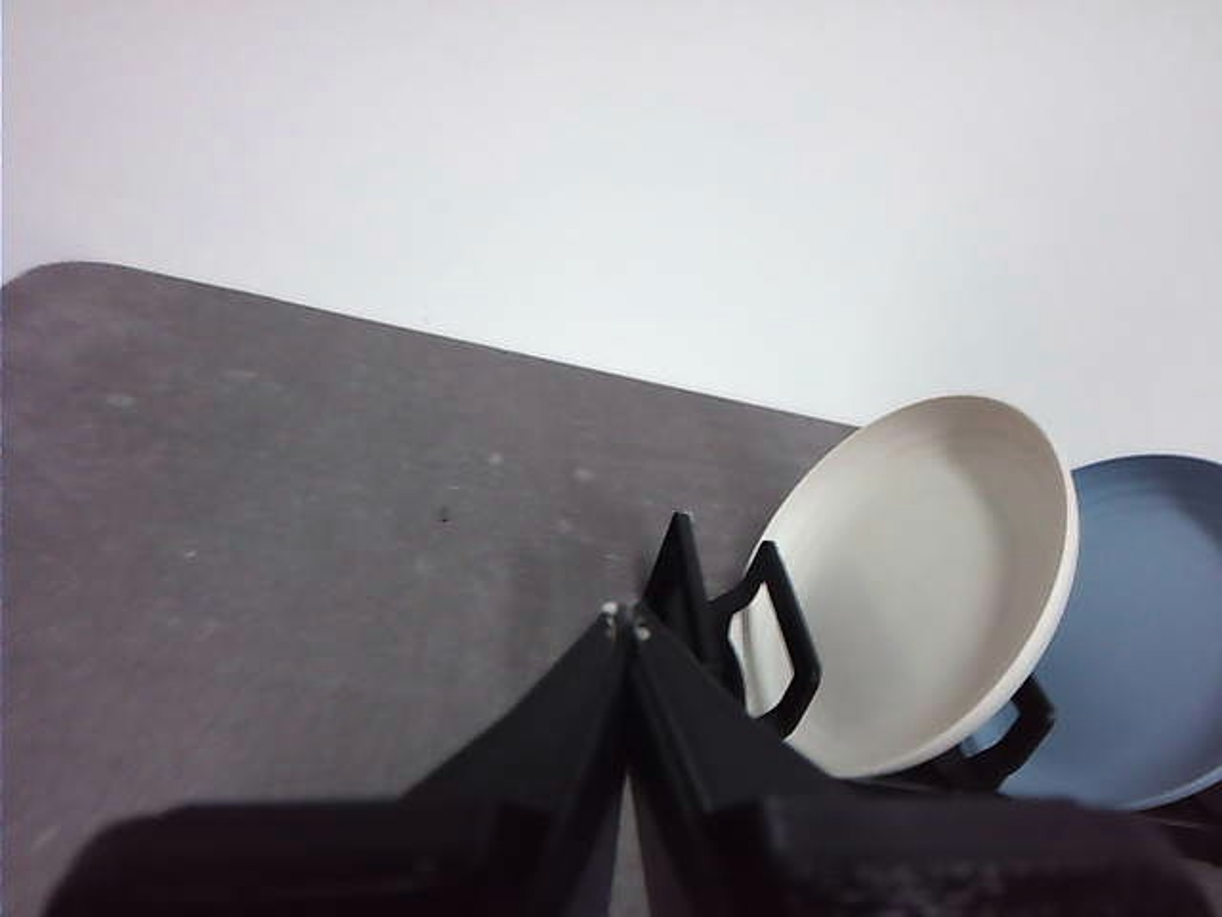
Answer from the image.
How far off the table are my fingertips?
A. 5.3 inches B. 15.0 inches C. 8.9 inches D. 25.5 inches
C

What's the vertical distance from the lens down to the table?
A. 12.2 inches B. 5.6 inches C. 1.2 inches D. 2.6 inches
A

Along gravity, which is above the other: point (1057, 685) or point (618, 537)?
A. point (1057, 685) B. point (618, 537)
A

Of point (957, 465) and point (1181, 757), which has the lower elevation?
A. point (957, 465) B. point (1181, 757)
B

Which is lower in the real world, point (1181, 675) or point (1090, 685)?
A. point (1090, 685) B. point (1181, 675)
A

